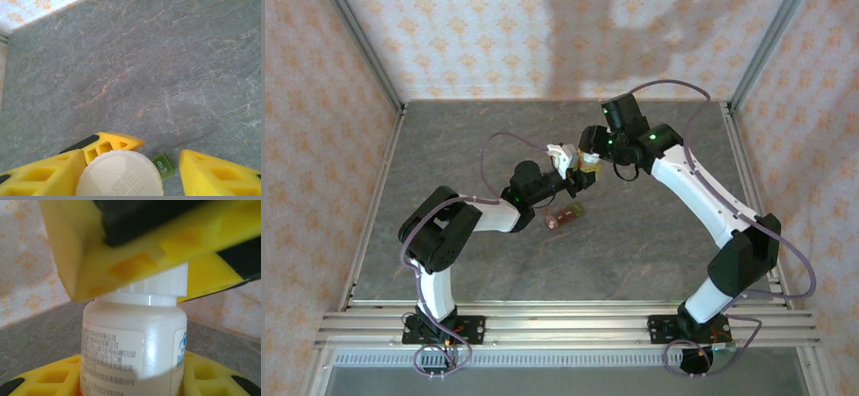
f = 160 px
1. Checking: how far is the ribbed white cap at pixel <120, 174> from my camera right now? Use centimeters. Tell me briefly.
Roughly 8.1 centimeters.
2. Find the distance between the surface at <113, 84> and the surface at <224, 64>. Use centimeters. Tell me briefly.
Best guess: 23.6 centimeters.
3. For this image, determine the depth of the surface at <113, 84>. Use centimeters. Tell me briefly.
About 38.6 centimeters.
